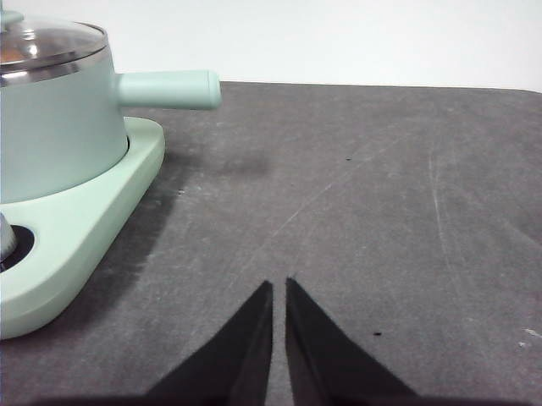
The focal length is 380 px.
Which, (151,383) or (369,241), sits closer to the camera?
(151,383)

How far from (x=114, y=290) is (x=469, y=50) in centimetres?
66.7

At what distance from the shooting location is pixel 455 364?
23.3 centimetres

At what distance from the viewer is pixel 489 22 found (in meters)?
0.629

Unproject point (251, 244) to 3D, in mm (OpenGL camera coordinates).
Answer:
(-23, -36, -321)

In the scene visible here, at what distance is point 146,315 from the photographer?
25.8 centimetres

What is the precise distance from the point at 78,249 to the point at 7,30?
16.7 centimetres

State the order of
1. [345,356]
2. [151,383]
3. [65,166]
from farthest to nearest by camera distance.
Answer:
[65,166]
[151,383]
[345,356]

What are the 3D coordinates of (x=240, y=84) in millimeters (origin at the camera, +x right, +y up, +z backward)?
(-68, 212, -689)

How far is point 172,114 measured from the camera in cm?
55.9

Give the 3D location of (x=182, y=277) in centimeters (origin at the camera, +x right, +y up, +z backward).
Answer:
(-7.2, -5.7, -28.8)

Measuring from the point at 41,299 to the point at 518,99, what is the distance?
72.6cm

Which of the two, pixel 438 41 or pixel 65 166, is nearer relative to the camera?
pixel 65 166

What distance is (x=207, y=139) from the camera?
1.605ft

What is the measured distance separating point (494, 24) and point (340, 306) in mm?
602

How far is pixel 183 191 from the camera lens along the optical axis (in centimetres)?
38.7

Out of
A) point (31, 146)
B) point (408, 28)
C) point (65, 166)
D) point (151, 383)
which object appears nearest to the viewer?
point (151, 383)

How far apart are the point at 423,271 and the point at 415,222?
6.6 cm

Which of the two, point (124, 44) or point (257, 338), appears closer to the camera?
point (257, 338)

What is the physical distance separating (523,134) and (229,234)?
43.8 cm

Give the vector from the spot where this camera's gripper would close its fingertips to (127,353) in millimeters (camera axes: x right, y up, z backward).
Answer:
(-93, -63, -111)

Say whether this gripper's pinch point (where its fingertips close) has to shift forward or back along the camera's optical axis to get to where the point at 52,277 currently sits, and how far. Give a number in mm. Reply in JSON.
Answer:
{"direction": "forward", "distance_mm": 92}

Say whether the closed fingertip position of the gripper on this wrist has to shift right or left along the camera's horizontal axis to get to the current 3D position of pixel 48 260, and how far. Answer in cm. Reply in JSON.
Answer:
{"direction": "left", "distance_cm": 13.3}

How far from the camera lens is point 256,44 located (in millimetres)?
665

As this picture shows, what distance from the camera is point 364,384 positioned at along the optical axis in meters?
0.068

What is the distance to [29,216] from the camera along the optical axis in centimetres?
25.4

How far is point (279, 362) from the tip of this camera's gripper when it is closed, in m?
0.128
